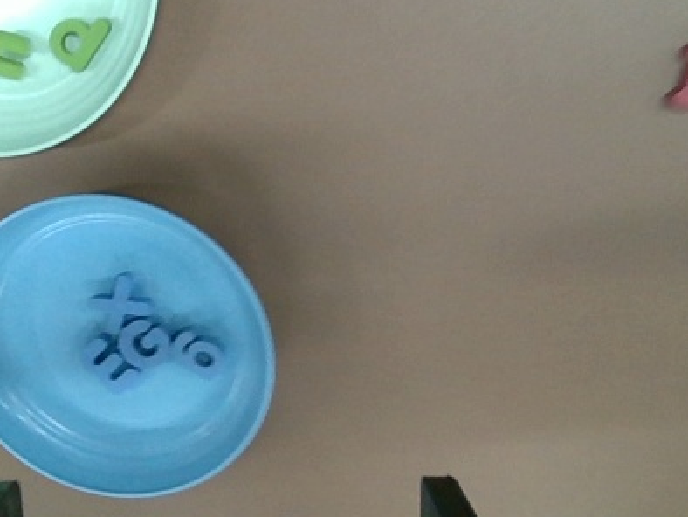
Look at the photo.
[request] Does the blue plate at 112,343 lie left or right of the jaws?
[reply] Looks like left.
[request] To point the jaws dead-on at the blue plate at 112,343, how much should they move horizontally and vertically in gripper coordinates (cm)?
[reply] You'd move 8.4 cm left and 3.2 cm down.
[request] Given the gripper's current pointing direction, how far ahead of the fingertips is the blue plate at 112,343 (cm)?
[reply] About 25.3 cm.
